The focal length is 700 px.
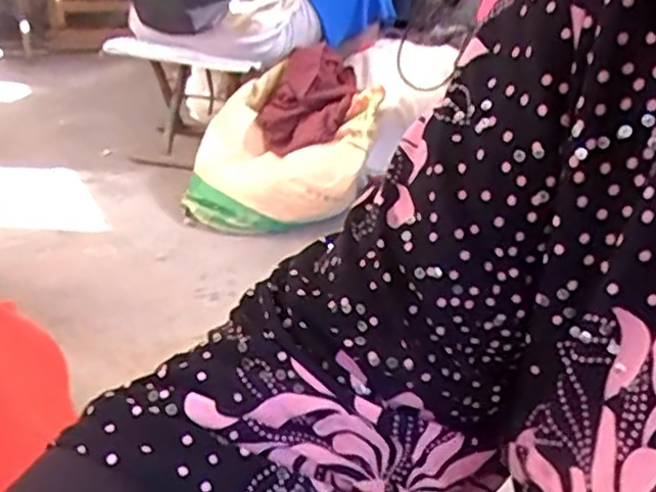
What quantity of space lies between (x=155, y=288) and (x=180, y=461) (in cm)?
100.1

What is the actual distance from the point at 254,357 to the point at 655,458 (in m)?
0.136

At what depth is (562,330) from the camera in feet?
0.738

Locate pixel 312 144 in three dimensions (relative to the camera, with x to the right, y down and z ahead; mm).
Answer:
(-32, -205, 1414)

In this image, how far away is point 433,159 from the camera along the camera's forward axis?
24.3 centimetres

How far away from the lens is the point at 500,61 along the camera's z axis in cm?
23.4

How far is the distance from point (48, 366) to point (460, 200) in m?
0.754

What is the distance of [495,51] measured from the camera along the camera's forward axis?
0.239m

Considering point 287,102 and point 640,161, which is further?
point 287,102

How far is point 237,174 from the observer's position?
1436mm

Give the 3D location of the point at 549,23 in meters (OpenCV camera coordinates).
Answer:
(0.069, -0.069, 0.218)

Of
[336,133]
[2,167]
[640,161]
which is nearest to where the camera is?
[640,161]

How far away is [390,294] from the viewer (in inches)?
9.96

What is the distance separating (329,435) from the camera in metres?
0.258

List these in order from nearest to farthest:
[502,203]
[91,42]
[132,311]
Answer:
[502,203] → [132,311] → [91,42]

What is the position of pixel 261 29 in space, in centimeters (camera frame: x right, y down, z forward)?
(-14.0, -45.6, 147.3)

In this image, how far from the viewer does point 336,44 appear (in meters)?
1.604

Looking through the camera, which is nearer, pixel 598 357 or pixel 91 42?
pixel 598 357

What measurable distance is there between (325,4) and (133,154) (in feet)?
2.012

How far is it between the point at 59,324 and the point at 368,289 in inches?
35.67

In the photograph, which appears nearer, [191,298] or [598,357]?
[598,357]

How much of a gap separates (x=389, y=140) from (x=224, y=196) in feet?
1.168

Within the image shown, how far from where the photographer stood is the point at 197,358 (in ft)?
0.875
